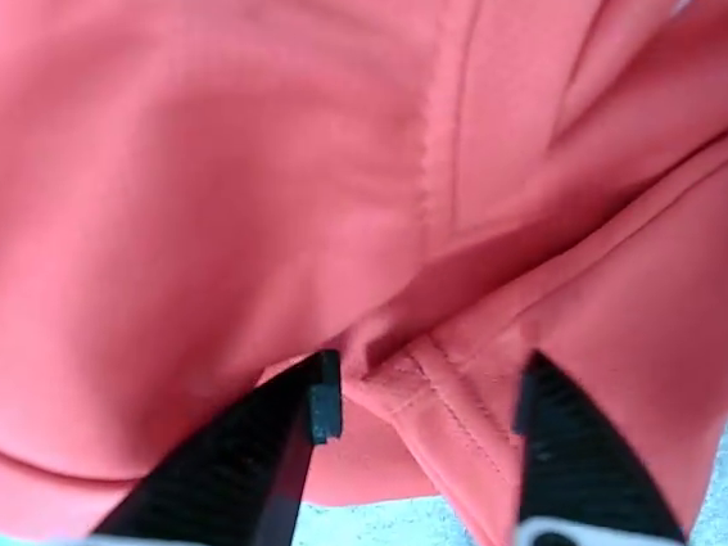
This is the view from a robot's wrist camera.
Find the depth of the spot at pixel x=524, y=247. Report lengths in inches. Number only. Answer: 5.3
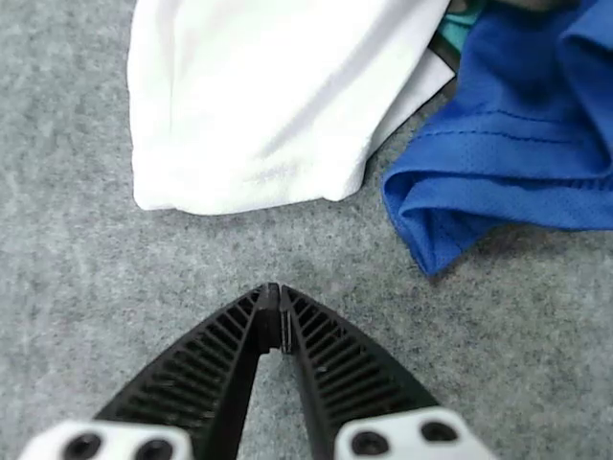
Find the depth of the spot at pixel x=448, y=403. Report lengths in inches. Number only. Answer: 5.2
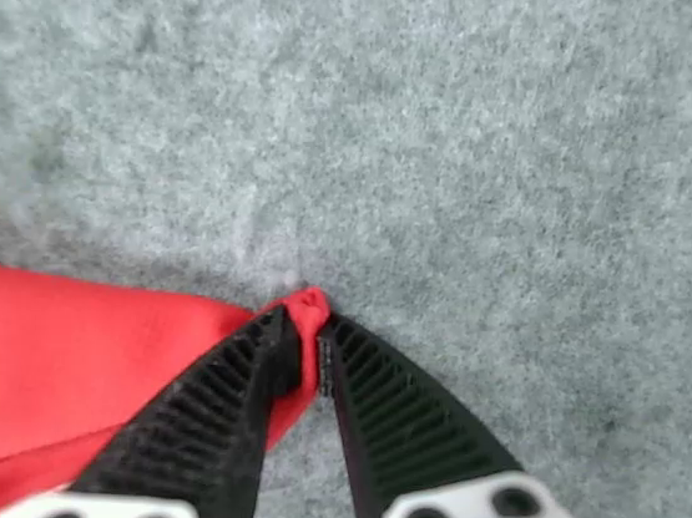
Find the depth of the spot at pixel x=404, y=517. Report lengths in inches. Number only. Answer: 2.8
